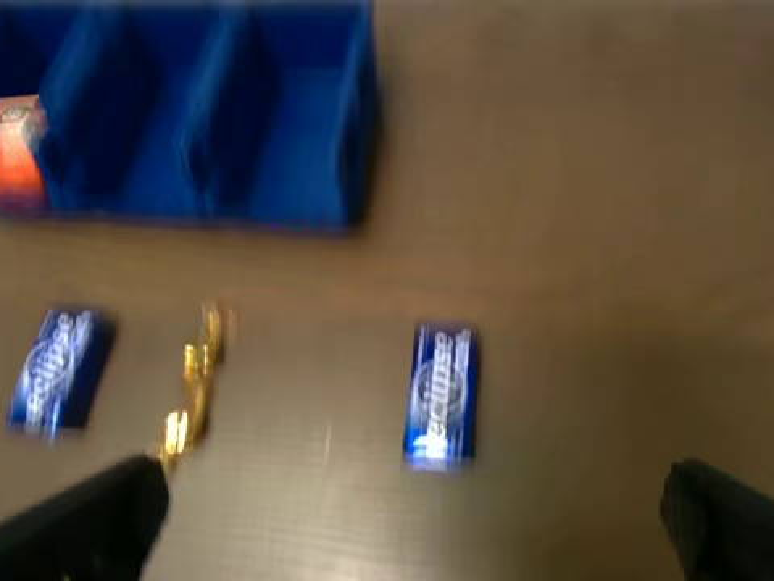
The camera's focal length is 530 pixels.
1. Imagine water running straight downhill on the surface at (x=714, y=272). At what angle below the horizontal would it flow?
0°
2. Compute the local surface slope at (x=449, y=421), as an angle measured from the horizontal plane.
5°
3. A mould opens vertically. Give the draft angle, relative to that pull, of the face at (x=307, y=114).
88°
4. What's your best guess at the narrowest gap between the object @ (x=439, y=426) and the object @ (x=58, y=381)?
200 millimetres
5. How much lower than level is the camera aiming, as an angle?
64°
